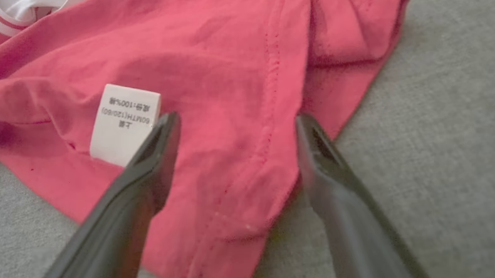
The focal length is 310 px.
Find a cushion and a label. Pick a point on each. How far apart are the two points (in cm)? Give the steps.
Cushion: at (490, 34), depth ≈ 10.9 cm
Label: at (125, 121), depth ≈ 12.2 cm
Gap across the image ≈ 13.9 cm
Depth gap = 12.2 - 10.9 = 1.3 cm
Straight-line distance = √(gap across the image² + depth gap²) = √(13.9² + 1.3²) = 14.0 cm
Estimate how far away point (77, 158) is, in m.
0.14
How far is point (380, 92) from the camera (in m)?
0.11
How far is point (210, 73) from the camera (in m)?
0.13
